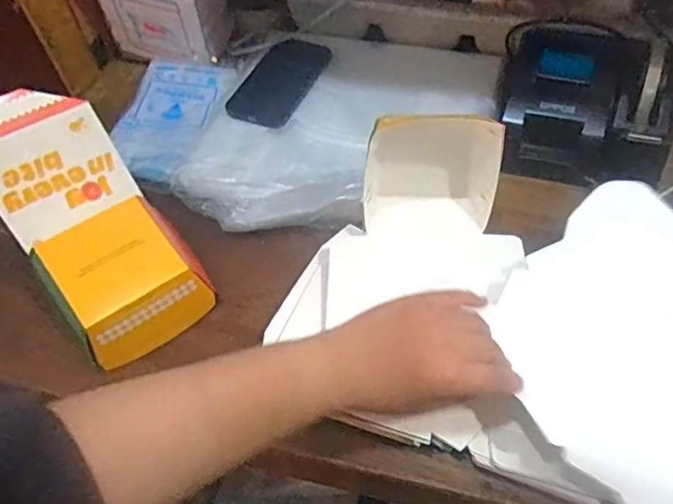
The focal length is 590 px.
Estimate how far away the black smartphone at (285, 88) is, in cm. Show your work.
Opposite edges: (307, 41), (248, 123)
Physical size across the line of sight ≈ 11.5 cm
Size in the image = √((307 − 248)² + (123 − 41)²) = 101 px
Distance = focal length × physical size ÷ size in the image = 590 × 11.5 ÷ 101 = 67.2 cm
